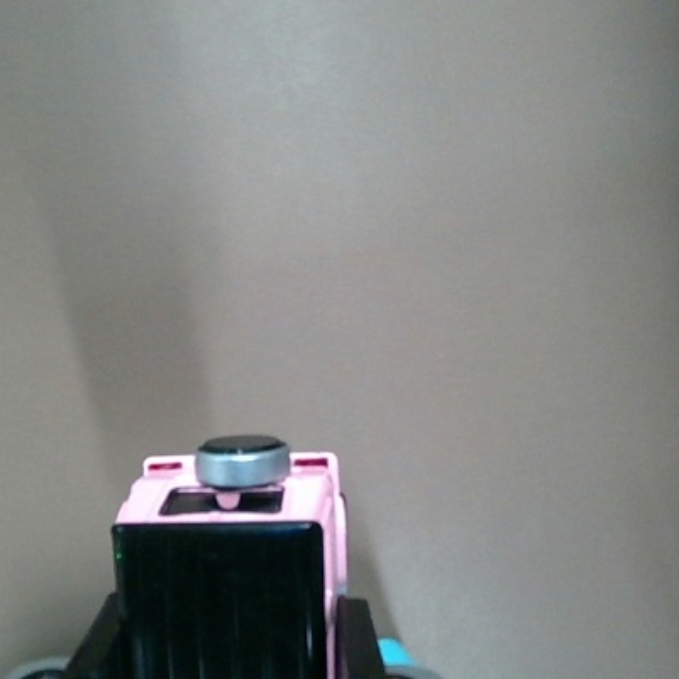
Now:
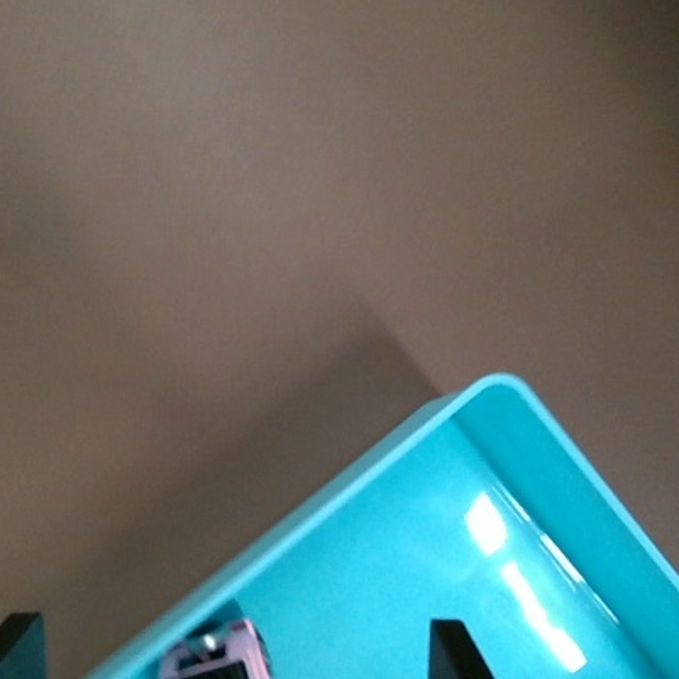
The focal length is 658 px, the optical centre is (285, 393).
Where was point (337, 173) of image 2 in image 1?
[389, 385]
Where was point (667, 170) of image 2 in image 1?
out of view
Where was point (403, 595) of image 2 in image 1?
out of view
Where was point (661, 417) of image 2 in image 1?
out of view
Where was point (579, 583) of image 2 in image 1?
out of view
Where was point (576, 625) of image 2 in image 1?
out of view
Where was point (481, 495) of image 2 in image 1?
out of view
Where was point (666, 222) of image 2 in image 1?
out of view
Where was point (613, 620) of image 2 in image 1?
out of view
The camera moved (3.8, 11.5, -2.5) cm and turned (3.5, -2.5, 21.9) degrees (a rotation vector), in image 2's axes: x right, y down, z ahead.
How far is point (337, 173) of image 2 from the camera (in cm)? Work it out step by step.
In image 1: (389, 385)
Lens distortion: small
Without the rotation = (389, 385) rotated by (-3.5, 2.5, -21.9) degrees = (415, 380)
Disparity in y = 380 - 173 = 207 px
Pixels from centre = 380 - 393 = -13 px
Depth = (focal length × move down - pixels from centre × move ahead) / disparity = (658 × 11.5 - (-13) × (-2.5)) / 207 = (7567 - 32.5) / 207 = 7534.5 / 207 = 36.4 cm
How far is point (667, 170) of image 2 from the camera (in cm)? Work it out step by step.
In image 1: out of view, so can't triangulate
Depth by eye ≈ 36.9 cm
